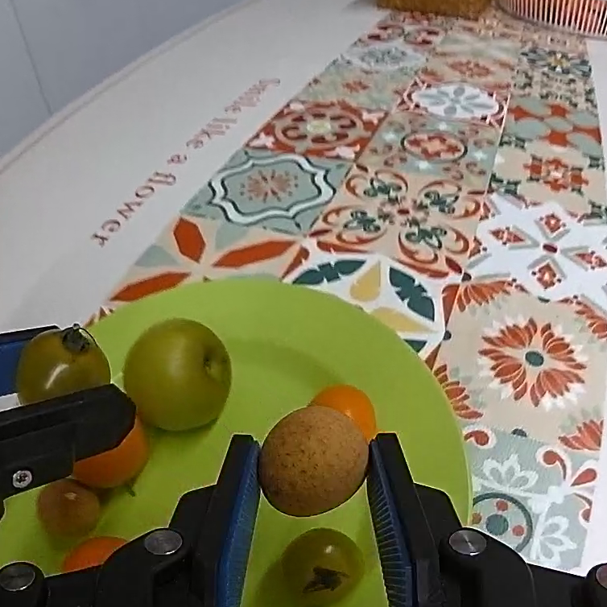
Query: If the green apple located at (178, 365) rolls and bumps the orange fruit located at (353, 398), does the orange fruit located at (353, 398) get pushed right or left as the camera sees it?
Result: right
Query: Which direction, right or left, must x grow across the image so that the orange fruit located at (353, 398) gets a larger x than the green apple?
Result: right
